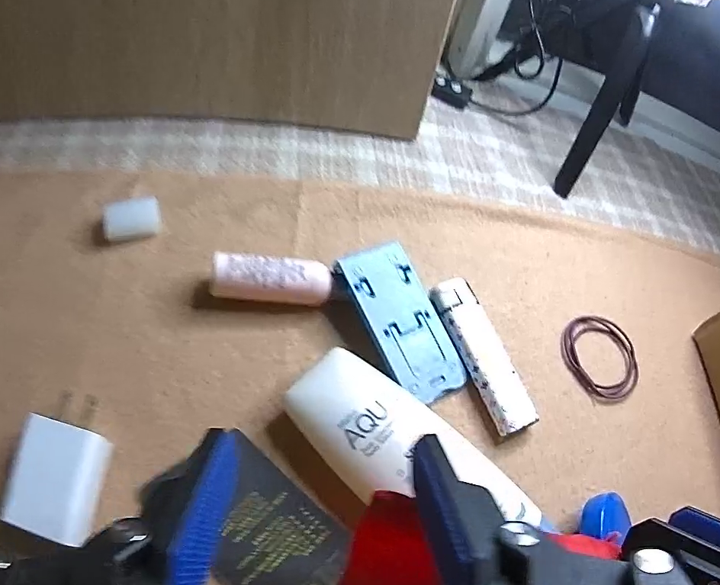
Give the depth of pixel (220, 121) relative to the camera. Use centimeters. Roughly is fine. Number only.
28
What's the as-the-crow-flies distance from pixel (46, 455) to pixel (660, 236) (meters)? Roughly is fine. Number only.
0.42
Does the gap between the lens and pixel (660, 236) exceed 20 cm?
Yes
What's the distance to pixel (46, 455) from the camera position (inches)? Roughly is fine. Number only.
6
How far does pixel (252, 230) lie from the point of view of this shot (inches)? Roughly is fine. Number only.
9
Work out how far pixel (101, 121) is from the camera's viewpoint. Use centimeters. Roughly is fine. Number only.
27
